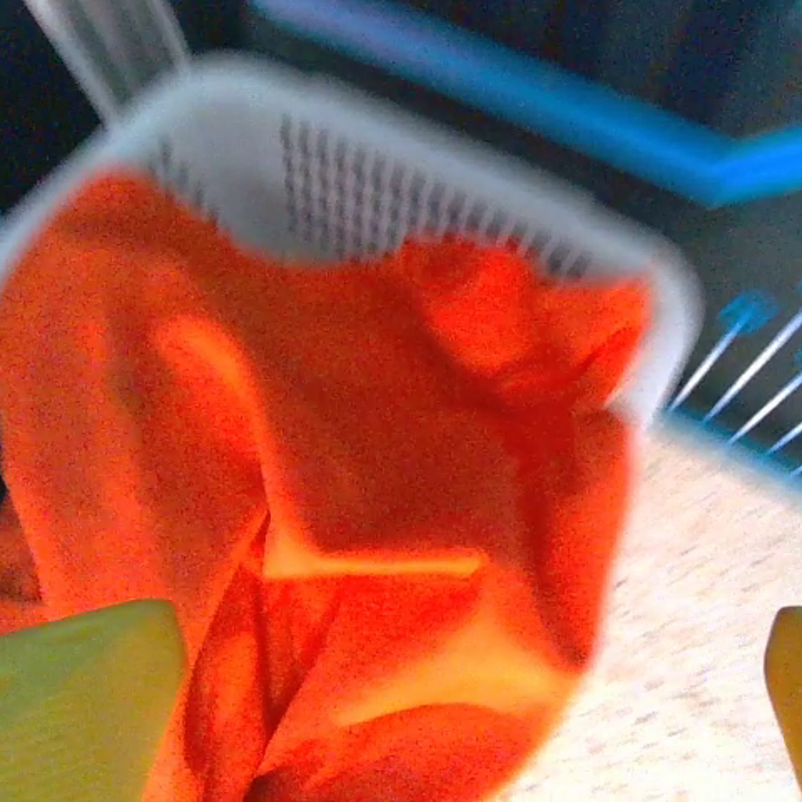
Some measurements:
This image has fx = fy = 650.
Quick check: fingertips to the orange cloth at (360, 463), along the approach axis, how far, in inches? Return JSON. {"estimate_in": 4.6}
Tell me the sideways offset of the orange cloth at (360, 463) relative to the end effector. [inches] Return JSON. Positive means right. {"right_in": -1.5}
